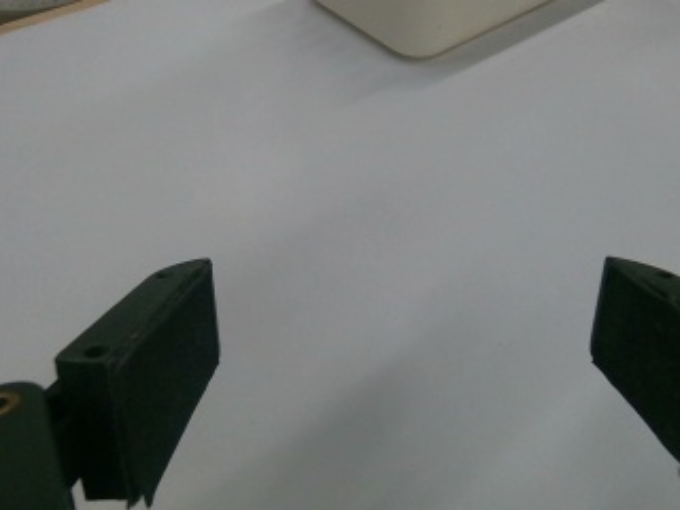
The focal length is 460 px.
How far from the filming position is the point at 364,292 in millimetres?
176

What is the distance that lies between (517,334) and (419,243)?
0.172 ft

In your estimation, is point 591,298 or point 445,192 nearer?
point 591,298

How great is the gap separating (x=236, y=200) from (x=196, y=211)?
0.060 ft

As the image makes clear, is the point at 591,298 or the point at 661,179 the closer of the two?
the point at 591,298

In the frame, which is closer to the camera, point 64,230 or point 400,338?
point 400,338

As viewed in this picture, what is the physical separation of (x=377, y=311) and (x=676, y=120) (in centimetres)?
18.5

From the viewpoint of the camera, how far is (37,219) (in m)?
0.211

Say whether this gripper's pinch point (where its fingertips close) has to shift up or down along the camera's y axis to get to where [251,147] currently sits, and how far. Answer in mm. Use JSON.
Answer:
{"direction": "up", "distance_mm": 61}

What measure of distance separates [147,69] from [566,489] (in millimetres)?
297

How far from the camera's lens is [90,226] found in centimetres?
20.7

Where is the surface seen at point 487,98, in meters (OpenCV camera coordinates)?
(0.079, -0.083, 0.242)

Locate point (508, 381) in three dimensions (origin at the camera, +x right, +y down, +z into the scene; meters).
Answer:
(0.056, 0.042, 0.151)

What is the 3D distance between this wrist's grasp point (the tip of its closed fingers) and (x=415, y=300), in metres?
0.061

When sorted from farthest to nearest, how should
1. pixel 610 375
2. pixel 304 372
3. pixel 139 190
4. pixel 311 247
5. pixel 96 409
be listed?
pixel 139 190 → pixel 311 247 → pixel 304 372 → pixel 610 375 → pixel 96 409

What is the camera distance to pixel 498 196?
7.88 inches

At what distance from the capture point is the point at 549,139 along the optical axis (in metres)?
0.220

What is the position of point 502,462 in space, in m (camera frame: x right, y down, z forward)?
(0.049, 0.062, 0.137)

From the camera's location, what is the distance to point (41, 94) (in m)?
0.273

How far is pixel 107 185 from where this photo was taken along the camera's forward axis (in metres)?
0.222

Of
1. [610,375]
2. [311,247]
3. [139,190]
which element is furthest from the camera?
[139,190]

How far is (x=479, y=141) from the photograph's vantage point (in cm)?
22.2

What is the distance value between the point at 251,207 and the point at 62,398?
0.147 m

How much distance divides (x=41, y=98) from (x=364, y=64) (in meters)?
0.188

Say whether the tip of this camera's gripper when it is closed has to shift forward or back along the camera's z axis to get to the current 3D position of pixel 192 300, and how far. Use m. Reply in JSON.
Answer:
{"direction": "back", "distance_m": 0.026}

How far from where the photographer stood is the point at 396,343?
0.162 meters

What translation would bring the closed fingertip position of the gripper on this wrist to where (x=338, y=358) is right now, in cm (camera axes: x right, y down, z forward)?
(-1.4, 2.8, 4.8)
